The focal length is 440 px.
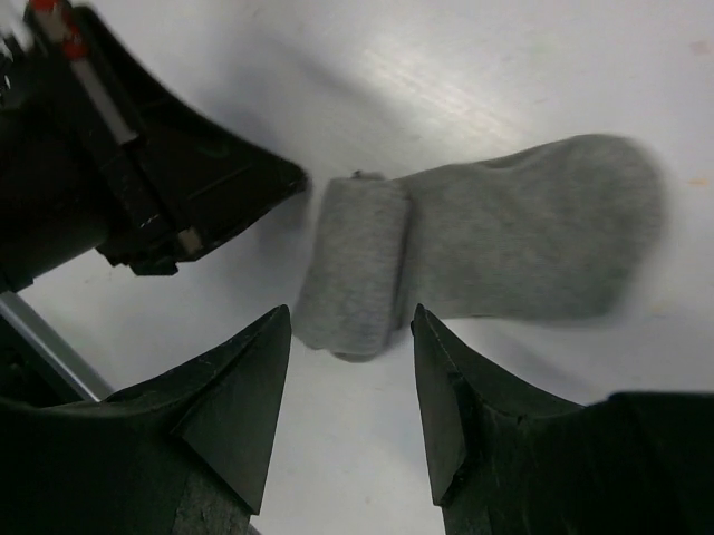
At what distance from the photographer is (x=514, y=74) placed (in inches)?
8.03

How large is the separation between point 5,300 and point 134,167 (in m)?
0.269

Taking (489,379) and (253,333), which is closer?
(489,379)

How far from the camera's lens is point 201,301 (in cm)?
28.1

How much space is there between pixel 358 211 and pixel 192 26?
0.166 metres

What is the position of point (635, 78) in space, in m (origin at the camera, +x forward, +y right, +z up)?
(0.188, 0.117, 0.081)

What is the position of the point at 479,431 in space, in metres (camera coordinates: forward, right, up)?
(0.063, 0.016, -0.024)

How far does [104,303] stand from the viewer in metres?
0.309

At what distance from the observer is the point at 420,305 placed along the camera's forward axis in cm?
16.7

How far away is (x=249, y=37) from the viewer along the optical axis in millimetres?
248

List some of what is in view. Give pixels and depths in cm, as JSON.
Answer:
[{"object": "grey sock", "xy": [514, 229], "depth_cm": 20.7}, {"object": "short roll", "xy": [357, 262], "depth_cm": 20.1}]

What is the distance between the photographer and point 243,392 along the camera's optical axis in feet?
0.316

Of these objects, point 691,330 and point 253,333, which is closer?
point 253,333

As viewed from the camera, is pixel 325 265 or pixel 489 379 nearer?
pixel 489 379

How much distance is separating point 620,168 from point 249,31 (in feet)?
0.684

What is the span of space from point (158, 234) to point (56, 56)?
64 millimetres

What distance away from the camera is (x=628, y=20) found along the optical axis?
7.35 inches

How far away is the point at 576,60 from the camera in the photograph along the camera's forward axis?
19.5cm
